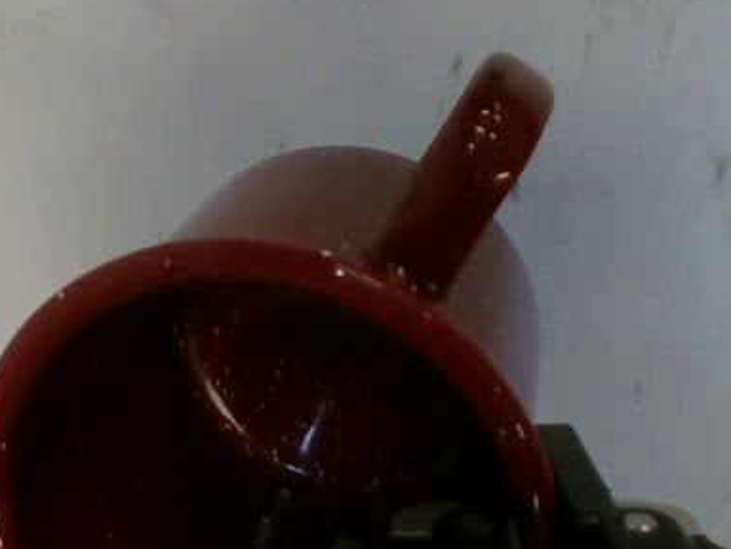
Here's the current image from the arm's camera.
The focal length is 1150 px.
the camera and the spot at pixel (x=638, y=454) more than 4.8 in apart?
Yes

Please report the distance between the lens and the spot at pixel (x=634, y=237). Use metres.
0.290 m, roughly.

